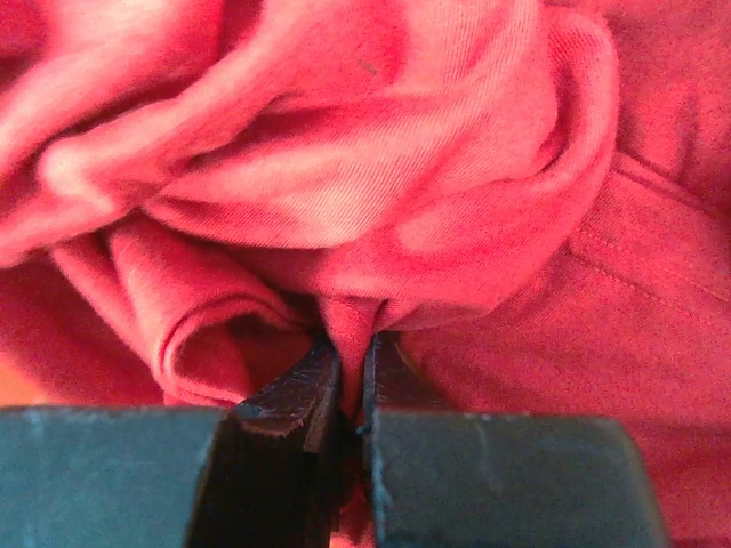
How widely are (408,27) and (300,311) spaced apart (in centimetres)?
7.3

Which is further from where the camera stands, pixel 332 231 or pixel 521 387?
pixel 521 387

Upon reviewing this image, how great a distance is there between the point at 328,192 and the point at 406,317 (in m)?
0.04

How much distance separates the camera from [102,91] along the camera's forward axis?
8.8 centimetres

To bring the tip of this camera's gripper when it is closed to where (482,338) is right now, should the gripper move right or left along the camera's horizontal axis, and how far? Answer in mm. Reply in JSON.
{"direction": "right", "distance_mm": 35}

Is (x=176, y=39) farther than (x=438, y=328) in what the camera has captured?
No

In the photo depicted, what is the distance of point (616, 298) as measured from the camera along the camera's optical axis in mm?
110

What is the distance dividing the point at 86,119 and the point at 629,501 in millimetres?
108

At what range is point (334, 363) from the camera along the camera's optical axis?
102 millimetres

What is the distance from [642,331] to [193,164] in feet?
0.37

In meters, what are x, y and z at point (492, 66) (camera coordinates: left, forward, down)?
(-0.023, 0.085, -0.039)

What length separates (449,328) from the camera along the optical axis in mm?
124

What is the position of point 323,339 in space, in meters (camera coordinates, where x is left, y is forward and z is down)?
(0.013, 0.118, 0.018)

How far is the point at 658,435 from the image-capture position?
0.363 feet

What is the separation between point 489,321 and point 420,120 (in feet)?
0.19

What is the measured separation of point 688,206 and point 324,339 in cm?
9.5

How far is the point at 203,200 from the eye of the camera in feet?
0.33

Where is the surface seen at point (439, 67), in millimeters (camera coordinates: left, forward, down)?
(-13, 86, -39)

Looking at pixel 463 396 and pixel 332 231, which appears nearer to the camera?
pixel 332 231

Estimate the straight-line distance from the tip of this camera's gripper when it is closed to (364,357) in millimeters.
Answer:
41

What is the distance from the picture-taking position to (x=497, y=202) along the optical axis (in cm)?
9.8

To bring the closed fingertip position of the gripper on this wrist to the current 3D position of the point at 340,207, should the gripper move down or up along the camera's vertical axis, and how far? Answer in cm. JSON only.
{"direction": "up", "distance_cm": 3.2}

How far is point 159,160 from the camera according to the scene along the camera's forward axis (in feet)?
0.30

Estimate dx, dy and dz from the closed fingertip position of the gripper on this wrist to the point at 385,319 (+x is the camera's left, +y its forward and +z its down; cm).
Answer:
(-0.8, -3.4, -0.6)

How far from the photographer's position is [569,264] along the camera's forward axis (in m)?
0.11
